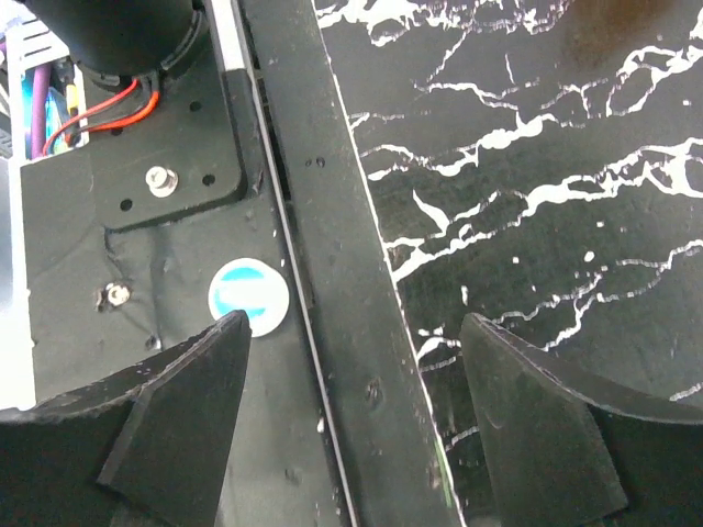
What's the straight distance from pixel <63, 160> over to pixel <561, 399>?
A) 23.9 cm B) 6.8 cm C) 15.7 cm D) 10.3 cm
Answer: A
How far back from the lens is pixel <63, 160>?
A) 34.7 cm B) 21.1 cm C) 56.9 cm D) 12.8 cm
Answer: B
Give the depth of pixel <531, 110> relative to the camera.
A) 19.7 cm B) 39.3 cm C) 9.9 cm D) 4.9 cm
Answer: A
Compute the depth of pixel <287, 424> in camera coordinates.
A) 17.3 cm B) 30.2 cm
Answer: A
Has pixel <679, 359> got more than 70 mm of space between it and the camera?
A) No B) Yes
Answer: B
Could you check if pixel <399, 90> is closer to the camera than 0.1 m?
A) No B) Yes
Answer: A
